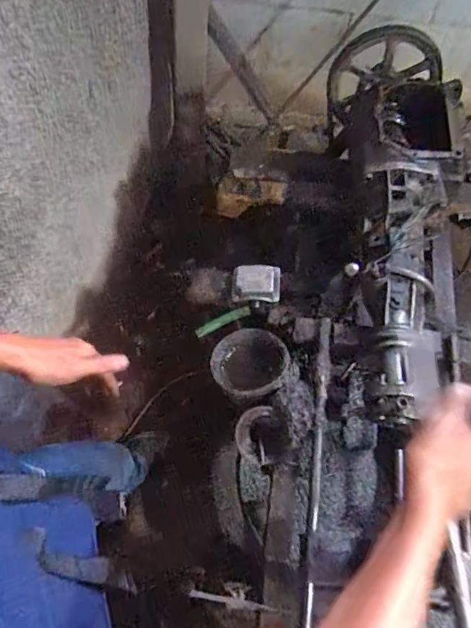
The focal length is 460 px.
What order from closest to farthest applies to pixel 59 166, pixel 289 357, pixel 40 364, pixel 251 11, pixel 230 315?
pixel 40 364 → pixel 289 357 → pixel 230 315 → pixel 59 166 → pixel 251 11

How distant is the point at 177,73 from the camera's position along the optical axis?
1.68 m

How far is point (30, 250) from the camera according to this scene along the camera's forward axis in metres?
1.06

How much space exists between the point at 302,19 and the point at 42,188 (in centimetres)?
108.6

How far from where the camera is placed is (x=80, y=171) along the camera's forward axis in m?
1.20

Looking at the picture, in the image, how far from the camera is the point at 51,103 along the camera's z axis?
1.02 meters

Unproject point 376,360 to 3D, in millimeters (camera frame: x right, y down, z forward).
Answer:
(212, 69, 696)

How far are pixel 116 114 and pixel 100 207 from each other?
0.28 metres

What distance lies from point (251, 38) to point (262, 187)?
20.20 inches

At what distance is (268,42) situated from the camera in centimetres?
163.1

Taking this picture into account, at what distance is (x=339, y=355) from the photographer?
2.426ft

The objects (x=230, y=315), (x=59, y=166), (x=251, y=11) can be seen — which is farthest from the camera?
(x=251, y=11)

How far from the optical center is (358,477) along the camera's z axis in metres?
1.18

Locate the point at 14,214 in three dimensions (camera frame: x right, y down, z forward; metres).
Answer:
(-0.464, -0.210, 0.977)

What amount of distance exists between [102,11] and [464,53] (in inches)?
45.46

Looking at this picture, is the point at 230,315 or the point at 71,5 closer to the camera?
the point at 230,315

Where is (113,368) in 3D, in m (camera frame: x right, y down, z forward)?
(-0.140, 0.063, 0.531)

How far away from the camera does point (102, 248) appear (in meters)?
1.44

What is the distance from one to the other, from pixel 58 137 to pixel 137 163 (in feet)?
1.66

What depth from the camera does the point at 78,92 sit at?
1101 millimetres

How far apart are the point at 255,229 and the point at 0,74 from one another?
97.3 cm

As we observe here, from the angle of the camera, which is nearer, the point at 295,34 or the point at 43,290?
the point at 43,290
